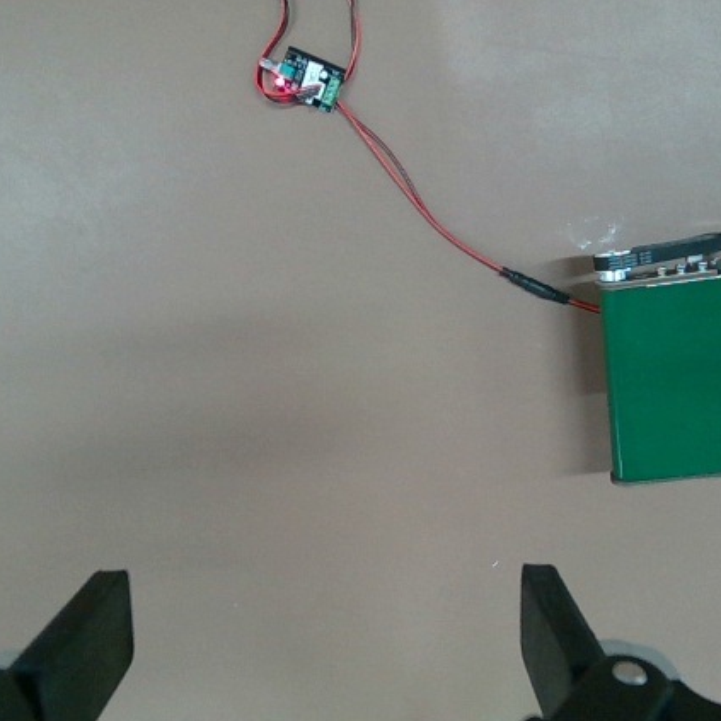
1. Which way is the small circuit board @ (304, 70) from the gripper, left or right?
Left, I think.
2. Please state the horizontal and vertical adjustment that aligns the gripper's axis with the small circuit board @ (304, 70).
Shift 1.7 in to the left and 9.3 in up.
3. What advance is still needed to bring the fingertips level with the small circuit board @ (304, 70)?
14.7 in in the pointing direction.
